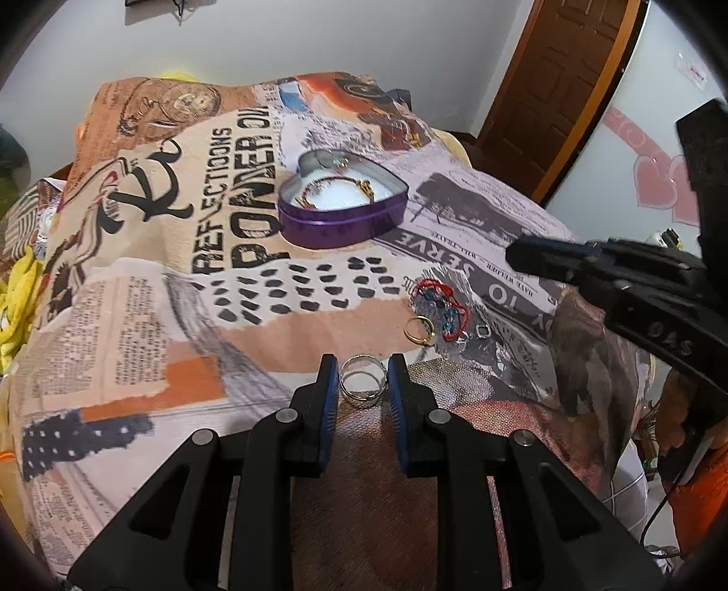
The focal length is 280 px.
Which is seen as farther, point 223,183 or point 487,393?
point 223,183

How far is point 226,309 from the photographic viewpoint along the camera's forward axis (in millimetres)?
142

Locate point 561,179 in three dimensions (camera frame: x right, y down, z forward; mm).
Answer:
(868, -502, 933)

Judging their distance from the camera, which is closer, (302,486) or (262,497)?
(262,497)

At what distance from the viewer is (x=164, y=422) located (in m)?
0.081

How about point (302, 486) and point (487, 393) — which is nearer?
point (302, 486)

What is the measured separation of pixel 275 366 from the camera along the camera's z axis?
123 millimetres

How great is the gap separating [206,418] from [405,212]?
221mm

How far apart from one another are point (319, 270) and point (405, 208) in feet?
0.301

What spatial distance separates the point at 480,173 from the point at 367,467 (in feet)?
1.170

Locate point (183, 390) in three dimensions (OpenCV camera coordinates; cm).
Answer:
(-7.6, 4.1, 9.4)

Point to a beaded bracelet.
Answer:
[335, 191]

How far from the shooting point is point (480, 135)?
72.53 inches

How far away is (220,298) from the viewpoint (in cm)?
14.7

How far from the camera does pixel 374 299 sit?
0.580ft

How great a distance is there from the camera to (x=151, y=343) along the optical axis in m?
0.105

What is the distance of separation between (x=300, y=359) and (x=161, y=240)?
13.8 cm

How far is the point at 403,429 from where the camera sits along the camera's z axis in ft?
0.253
